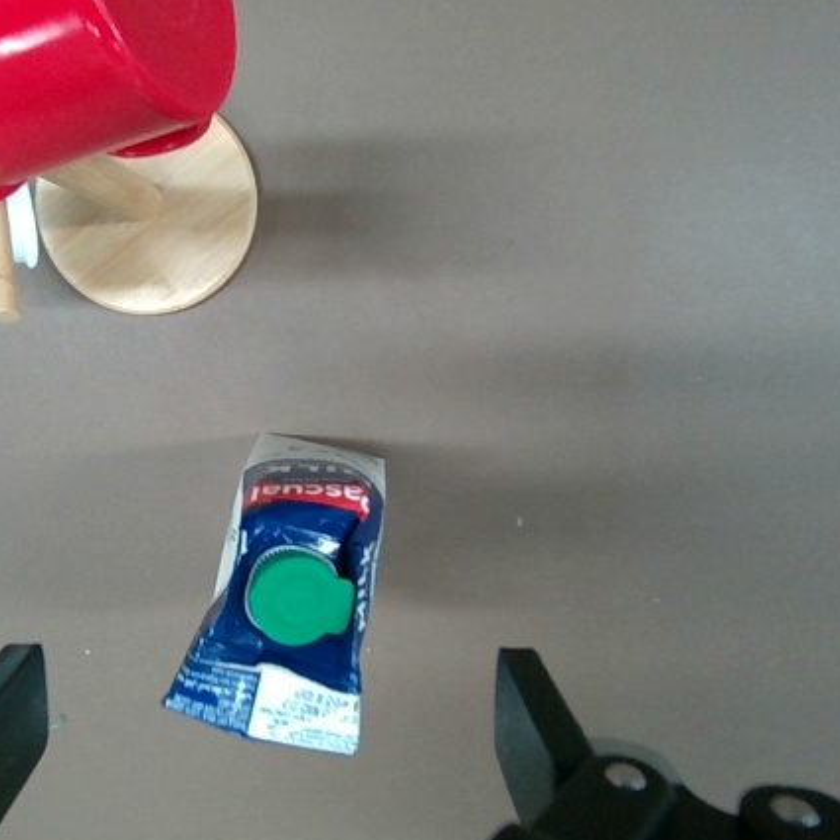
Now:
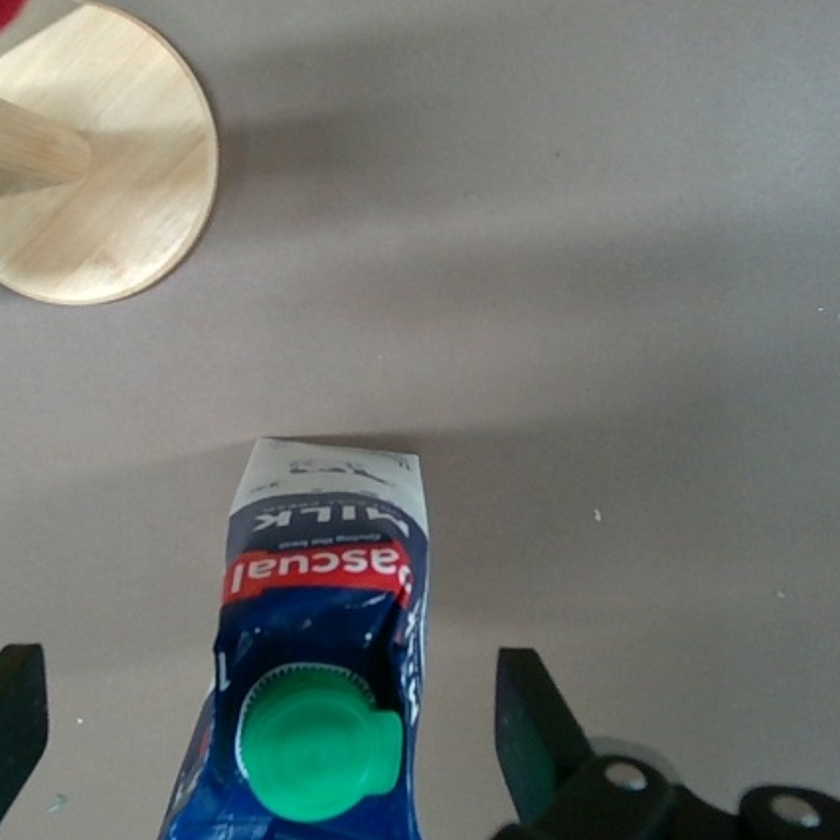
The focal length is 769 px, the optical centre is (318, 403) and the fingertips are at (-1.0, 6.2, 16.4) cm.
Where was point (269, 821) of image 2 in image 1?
[261, 647]
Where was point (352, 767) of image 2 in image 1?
[319, 612]
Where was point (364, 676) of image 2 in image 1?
[332, 561]
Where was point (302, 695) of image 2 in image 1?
[291, 562]
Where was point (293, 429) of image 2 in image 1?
[290, 429]
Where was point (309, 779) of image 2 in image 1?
[291, 617]
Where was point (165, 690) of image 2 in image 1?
[162, 631]
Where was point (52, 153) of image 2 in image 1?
[140, 199]
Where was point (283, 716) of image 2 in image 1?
[278, 575]
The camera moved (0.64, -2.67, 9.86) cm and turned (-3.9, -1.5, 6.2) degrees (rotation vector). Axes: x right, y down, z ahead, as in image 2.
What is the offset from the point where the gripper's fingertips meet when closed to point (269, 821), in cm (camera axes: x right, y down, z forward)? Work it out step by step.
In image 1: (261, 647)
Lens distortion: small
Without the rotation = (261, 647) rotated by (3.9, 1.5, -6.2) degrees = (305, 594)
Shift in y = 594 − 821 = -227 px
Pixels from centre = 594 − 403 = 191 px
Depth = (focal length × move down − pixels from centre × move ahead) ÷ shift = (769 × (-2.67) − 191 × 9.86) ÷ (-227) = (-2053.23 − 1883.26) ÷ (-227) = -3936.49 ÷ (-227) = 17.3 cm
Right of the camera = (x − centre x) × depth ÷ focal length = (269 − 318) × 17.3 ÷ 769 = -1.1 cm
Down from the camera = (y − centre y) × depth ÷ focal length = (821 − 403) × 17.3 ÷ 769 = 9.4 cm
From the fingertips = (right, down, depth) − fingertips = (-1.1, 9.4, 17.3) − (-1.0, 6.2, 16.4) = (-0.1, 3.2, 0.9) cm
Between the fingers? no
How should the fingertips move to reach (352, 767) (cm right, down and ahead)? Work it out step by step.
In image 1: (319, 612)
Lens distortion: small
Without the rotation = (319, 612) rotated by (3.9, 1.5, -6.2) degrees = (358, 555)
Shift in y = 555 − 767 = -212 px
Pixels from centre = 555 − 403 = 152 px
Depth = (focal length × move down − pixels from centre × move ahead) ÷ shift = (769 × (-2.67) − 152 × 9.86) ÷ (-212) = (-2053.23 − 1498.72) ÷ (-212) = -3551.95 ÷ (-212) = 16.8 cm
Right of the camera = (x − centre x) × depth ÷ focal length = (352 − 318) × 16.8 ÷ 769 = 0.7 cm
Down from the camera = (y − centre y) × depth ÷ focal length = (767 − 403) × 16.8 ÷ 769 = 8.0 cm
From the fingertips = (right, down, depth) − fingertips = (0.7, 8.0, 16.8) − (-1.0, 6.2, 16.4) = (1.7, 1.8, 0.4) cm
Between the fingers? no
